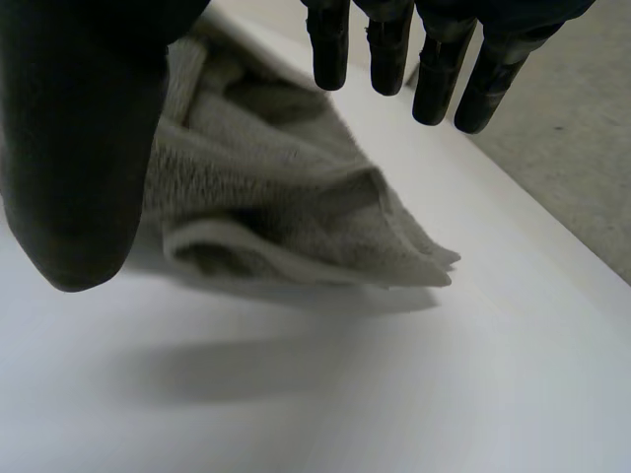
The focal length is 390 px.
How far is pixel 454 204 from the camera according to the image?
41.7 cm

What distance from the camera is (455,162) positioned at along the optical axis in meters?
0.556

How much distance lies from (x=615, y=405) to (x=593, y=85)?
0.490 metres

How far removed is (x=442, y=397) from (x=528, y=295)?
18.1cm

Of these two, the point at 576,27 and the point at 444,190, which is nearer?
the point at 444,190

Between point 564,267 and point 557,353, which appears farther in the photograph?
point 564,267

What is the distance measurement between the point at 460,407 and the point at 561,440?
0.069m

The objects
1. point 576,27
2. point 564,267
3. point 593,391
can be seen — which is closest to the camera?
point 593,391

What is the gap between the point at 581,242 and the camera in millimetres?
549

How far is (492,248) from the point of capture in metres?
0.373

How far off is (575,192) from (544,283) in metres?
0.278

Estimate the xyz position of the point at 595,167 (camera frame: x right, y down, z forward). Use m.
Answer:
(0.405, -0.095, 0.549)

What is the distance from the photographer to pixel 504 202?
0.515 meters

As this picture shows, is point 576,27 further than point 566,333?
Yes

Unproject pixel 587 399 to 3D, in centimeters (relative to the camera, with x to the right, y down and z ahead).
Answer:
(18.3, 11.1, 25.6)

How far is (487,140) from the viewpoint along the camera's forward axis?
700mm

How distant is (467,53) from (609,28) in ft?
0.793

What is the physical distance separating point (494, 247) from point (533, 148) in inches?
13.57

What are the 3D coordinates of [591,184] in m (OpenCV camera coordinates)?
(0.400, -0.070, 0.551)

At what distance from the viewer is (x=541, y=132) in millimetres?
619

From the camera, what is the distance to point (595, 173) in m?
0.549

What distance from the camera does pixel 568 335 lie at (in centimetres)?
31.3

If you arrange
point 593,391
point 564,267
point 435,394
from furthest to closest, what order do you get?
point 564,267 > point 593,391 > point 435,394
